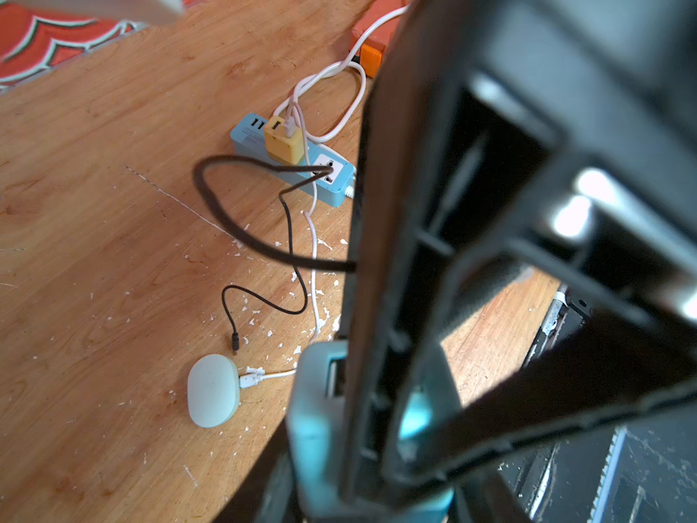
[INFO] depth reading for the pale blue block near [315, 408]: 7.0 cm
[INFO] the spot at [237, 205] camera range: 38.2 cm
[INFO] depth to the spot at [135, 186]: 38.2 cm
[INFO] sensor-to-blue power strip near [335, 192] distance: 36.4 cm
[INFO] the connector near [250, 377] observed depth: 30.7 cm
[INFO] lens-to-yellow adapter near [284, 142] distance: 33.2 cm
